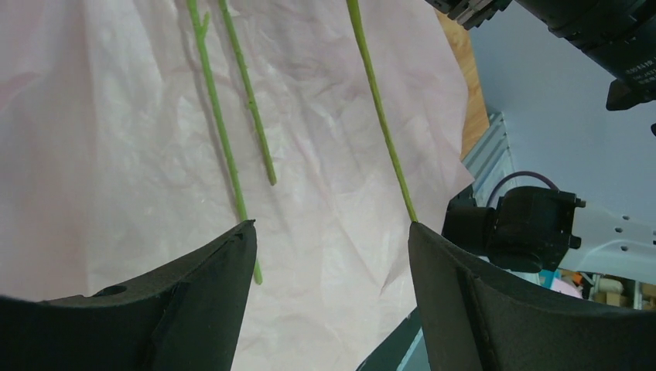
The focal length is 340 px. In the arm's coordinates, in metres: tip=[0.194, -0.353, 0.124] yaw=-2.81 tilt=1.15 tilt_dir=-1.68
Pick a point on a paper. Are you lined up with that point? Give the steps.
Paper: at (117, 193)
Spot straight below the gripper: (215, 222)
Offset right in the image ≈ -0.061 m
Offset up in the image ≈ 0.016 m
Image right, in the arm's axes = (cos(yaw), sin(yaw)) = (cos(-2.81), sin(-2.81)) = (-0.946, -0.326)
Image up, in the arm's axes = (-sin(yaw), cos(yaw)) = (0.326, -0.946)
Move = offset right × image right + offset up × image up = -0.061 × (-0.946, -0.326) + 0.016 × (0.326, -0.946) = (0.063, 0.005) m
New position = tip + move = (0.194, -0.353) + (0.063, 0.005) = (0.257, -0.348) m
Distance to move = √(0.063² + 0.005²) = 0.063 m
Lined up (within 0.02 m)? 0.063 ≥ 0.02, so no
